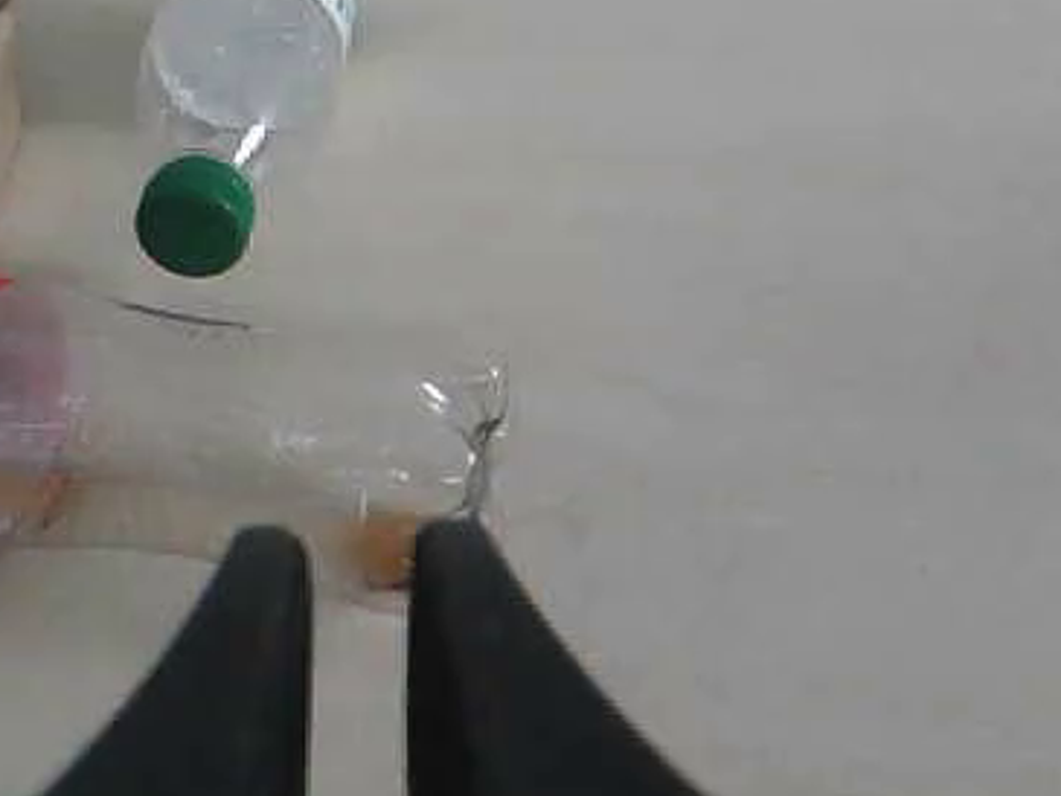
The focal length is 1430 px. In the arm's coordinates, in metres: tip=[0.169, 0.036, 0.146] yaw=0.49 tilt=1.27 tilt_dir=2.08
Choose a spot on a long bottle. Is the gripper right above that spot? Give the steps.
Long bottle: pixel (24, 422)
Going straight down, the gripper lands: below the image
Error right in the image ≈ -0.089 m
Error up in the image ≈ 0.175 m
Image right, in the arm's axes = (cos(yaw), sin(yaw)) = (cos(0.49), sin(0.49)) = (0.882, 0.471)
Image up, in the arm's axes = (-sin(yaw), cos(yaw)) = (-0.471, 0.882)
Move = error right × image right + error up × image up = -0.089 × (0.882, 0.471) + 0.175 × (-0.471, 0.882) = (-0.161, 0.112) m
Goal = tip + move = (0.169, 0.036) + (-0.161, 0.112) = (0.008, 0.148) m
Distance to move = √((-0.161)² + 0.112²) = 0.196 m
Lined up (within 0.02 m)? 0.196 ≥ 0.02, so no
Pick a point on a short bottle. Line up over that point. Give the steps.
Short bottle: pixel (248, 53)
Going straight down, the gripper lands: below the image
Error right in the image ≈ -0.040 m
Error up in the image ≈ 0.315 m
Image right, in the arm's axes = (cos(yaw), sin(yaw)) = (cos(0.49), sin(0.49)) = (0.882, 0.471)
Image up, in the arm's axes = (-sin(yaw), cos(yaw)) = (-0.471, 0.882)
Move = error right × image right + error up × image up = -0.040 × (0.882, 0.471) + 0.315 × (-0.471, 0.882) = (-0.184, 0.259) m
Goal = tip + move = (0.169, 0.036) + (-0.184, 0.259) = (-0.015, 0.295) m
Distance to move = √((-0.184)² + 0.259²) = 0.318 m
Lined up already (within 0.02 m)? 0.318 ≥ 0.02, so no
